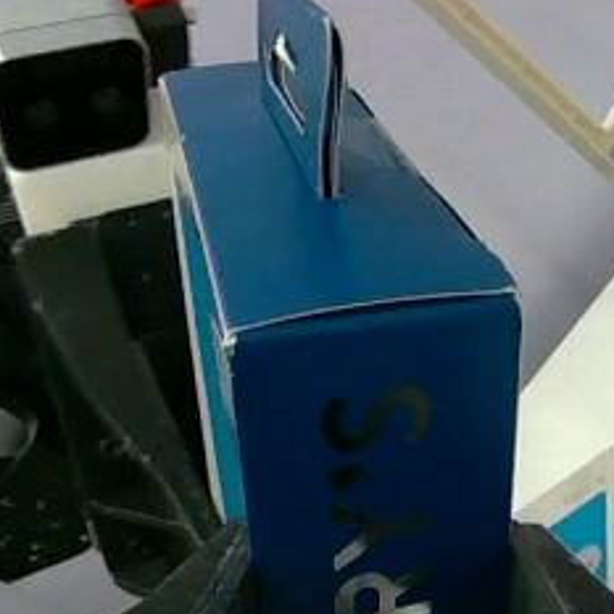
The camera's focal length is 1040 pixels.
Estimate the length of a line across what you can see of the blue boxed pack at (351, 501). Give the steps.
Physical size ≈ 3.3 cm
Edges: (241, 516), (511, 481)
Size in the image = √((511 - 241)² + (516 - 481)²) = 272 px
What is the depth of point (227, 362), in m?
0.111
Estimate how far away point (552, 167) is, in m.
0.818
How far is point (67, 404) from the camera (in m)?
0.280
